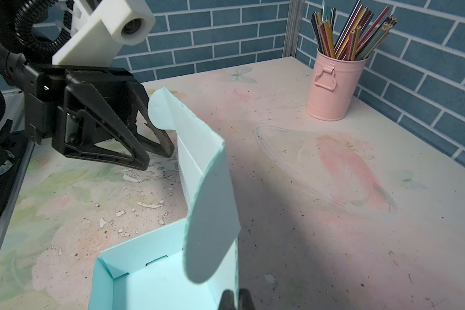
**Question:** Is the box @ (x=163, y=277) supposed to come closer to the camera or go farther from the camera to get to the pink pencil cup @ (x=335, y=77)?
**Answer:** farther

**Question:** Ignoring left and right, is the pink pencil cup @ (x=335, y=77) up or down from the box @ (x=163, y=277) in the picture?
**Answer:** up

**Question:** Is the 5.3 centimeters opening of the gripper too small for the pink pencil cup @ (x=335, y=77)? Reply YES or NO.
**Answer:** YES

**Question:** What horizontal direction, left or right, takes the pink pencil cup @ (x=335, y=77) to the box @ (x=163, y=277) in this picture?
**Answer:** left

